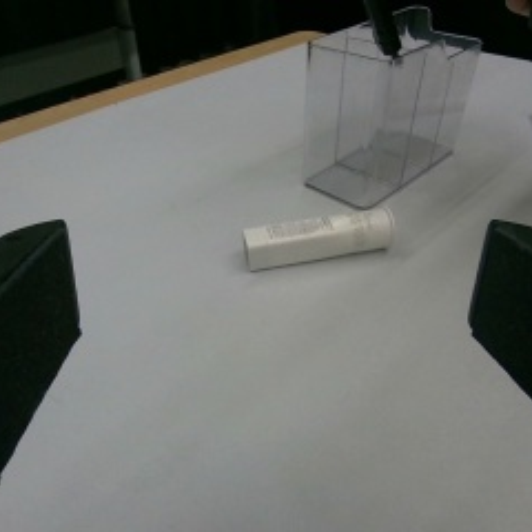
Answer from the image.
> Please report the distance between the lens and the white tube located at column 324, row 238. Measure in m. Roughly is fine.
0.28 metres
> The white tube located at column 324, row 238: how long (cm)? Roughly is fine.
9 centimetres
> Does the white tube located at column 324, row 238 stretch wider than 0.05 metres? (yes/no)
No
